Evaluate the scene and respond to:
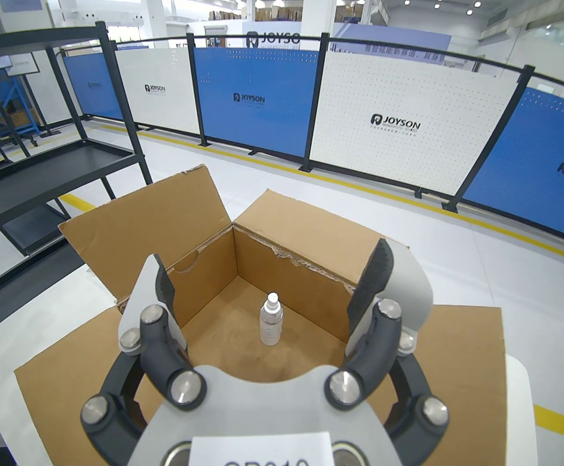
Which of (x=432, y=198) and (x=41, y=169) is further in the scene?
(x=432, y=198)

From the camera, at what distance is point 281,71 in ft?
6.499

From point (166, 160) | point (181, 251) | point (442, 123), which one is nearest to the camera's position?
point (181, 251)

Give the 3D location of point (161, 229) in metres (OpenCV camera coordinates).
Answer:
(-0.178, -0.002, 0.306)

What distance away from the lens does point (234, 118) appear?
7.969 ft

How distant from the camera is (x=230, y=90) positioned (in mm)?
2250

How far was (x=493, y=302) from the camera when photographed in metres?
1.254

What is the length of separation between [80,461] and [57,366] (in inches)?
4.02

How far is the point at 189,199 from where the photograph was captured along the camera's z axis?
33.7 cm

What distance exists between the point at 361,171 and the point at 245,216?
6.908ft

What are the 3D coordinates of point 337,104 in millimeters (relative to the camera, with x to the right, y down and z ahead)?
(509, -1174, 1979)

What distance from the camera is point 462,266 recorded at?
146.3 cm

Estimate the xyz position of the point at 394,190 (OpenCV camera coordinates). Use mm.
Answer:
(1150, -421, 2245)

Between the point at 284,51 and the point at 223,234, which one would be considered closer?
the point at 223,234

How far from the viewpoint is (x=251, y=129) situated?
7.980 feet

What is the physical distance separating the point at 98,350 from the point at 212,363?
192 mm

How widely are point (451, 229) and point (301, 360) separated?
197.8cm

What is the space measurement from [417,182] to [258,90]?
72.06 inches

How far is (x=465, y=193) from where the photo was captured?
194.0 centimetres

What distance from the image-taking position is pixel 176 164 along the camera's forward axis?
2.232 meters

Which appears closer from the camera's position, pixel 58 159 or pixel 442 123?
pixel 58 159

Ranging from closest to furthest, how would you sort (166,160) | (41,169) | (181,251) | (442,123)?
(181,251)
(41,169)
(442,123)
(166,160)

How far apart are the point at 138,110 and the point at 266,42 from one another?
2021 millimetres
